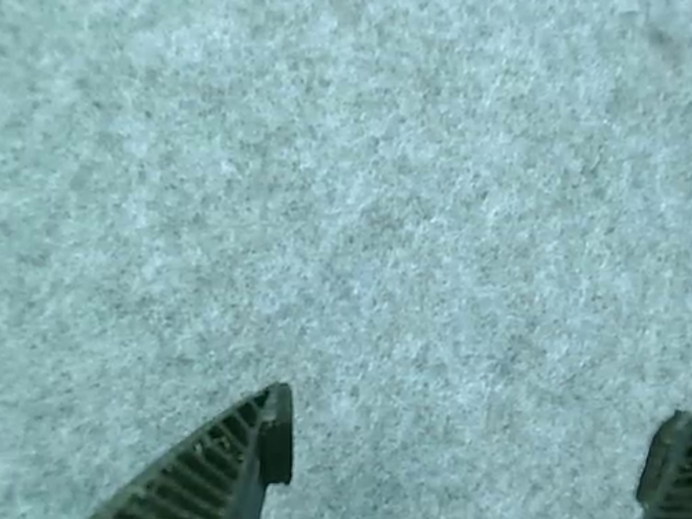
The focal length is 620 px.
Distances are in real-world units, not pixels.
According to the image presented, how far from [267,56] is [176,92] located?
0.026 meters

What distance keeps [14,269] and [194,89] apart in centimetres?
6.3

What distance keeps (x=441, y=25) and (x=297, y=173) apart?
0.208 feet

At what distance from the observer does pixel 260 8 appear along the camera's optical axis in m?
0.171

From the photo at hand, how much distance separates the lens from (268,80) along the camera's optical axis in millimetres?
169

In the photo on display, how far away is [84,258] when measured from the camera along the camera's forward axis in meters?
0.149

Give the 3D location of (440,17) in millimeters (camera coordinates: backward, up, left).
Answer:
(-184, 70, -27)

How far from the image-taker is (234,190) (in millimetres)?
161

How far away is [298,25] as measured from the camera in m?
0.173

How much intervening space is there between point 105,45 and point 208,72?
26mm

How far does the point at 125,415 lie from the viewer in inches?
5.72

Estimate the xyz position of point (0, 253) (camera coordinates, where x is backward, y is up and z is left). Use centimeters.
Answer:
(-14.5, 0.1, 8.0)

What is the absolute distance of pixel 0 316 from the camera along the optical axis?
142 millimetres

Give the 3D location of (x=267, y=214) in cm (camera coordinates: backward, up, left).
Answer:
(-16.2, 1.2, 2.1)

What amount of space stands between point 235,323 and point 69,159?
56mm

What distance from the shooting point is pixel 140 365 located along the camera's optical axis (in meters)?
0.148

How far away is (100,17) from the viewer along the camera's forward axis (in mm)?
160
